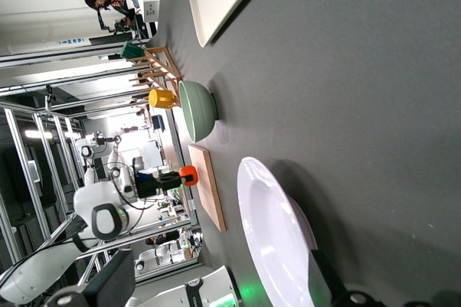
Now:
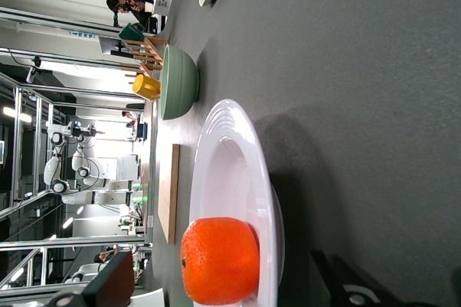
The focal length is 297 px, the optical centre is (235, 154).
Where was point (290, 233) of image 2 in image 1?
[318, 239]
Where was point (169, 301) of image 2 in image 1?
[233, 274]
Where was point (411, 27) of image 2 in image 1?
[359, 145]
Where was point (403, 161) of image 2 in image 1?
[368, 214]
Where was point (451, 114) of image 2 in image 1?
[383, 198]
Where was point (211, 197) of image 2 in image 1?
[256, 210]
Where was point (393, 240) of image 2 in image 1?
[372, 252]
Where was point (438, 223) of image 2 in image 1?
[388, 248]
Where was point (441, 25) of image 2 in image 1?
[371, 151]
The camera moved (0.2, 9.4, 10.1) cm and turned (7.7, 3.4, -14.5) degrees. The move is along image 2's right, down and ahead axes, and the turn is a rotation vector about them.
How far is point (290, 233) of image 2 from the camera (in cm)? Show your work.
Match in image 1: (318, 239)
Lens distortion: small
With the camera's turn undone = (318, 239) rotated by (-7.7, -3.4, 14.5) degrees = (273, 299)
Shift in y = 299 - 233 = 66 px
Pixels from centre = 299 - 154 = 145 px
Depth = (focal length * move down - pixels from centre * move ahead) / shift = (297 * 9.4 - 145 * 10.1) / 66 = (2791.8 - 1464.5) / 66 = 1327.3 / 66 = 20.1 cm
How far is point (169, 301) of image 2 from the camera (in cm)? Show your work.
Match in image 1: (233, 274)
Lens distortion: small
With the camera's turn undone = (233, 274) rotated by (-7.7, -3.4, 14.5) degrees = (177, 317)
Shift in y = 317 - 301 = 16 px
Pixels from centre = 317 - 154 = 163 px
Depth = (focal length * move down - pixels from centre * move ahead) / shift = (297 * 9.4 - 163 * 10.1) / 16 = (2791.8 - 1646.3) / 16 = 1145.5 / 16 = 71.6 cm
